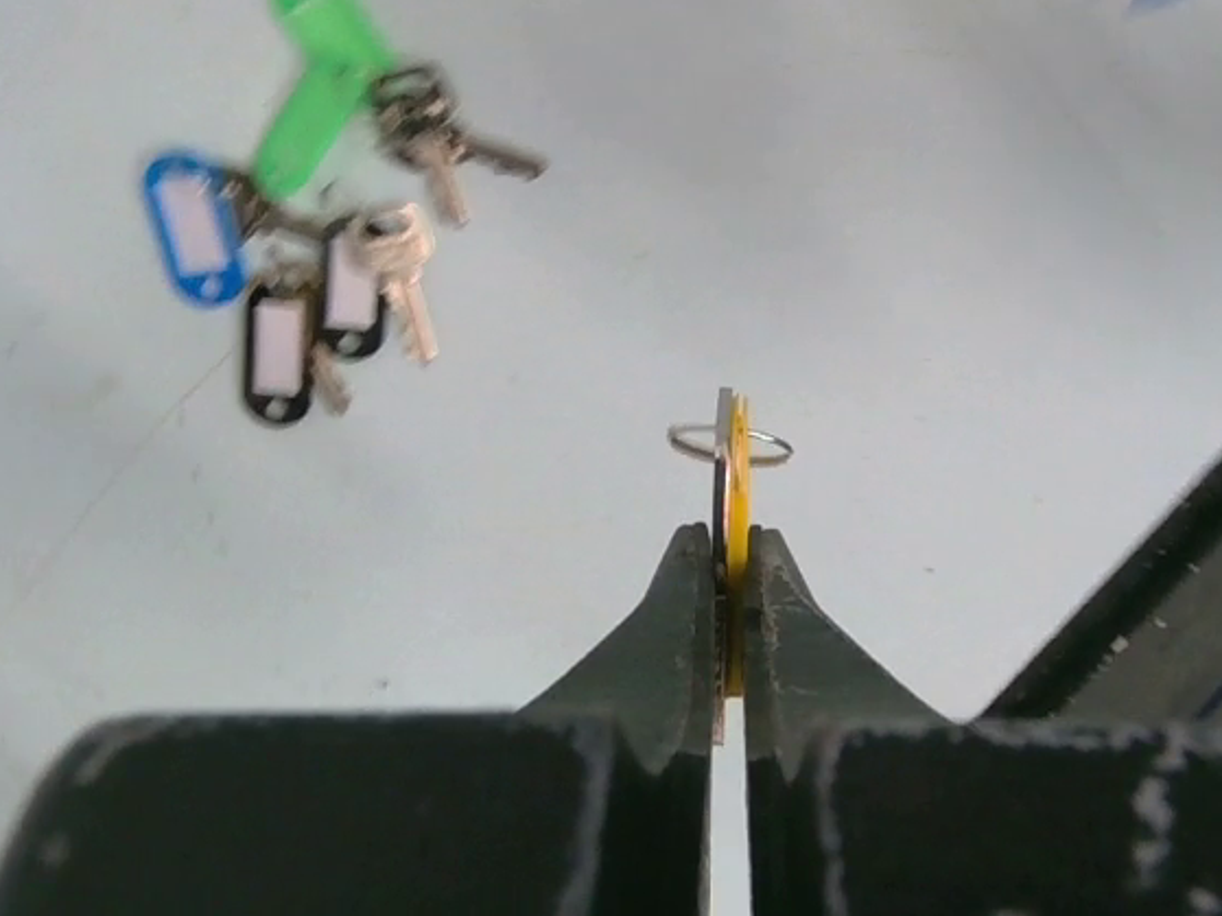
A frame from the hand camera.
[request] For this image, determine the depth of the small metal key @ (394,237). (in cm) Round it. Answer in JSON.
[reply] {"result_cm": 31}
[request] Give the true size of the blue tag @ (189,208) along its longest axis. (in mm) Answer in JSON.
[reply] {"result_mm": 50}
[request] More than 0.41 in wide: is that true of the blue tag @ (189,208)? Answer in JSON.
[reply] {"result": true}
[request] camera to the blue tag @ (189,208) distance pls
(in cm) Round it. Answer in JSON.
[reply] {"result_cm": 30}
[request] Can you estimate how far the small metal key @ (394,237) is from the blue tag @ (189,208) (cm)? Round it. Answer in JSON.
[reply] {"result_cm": 6}
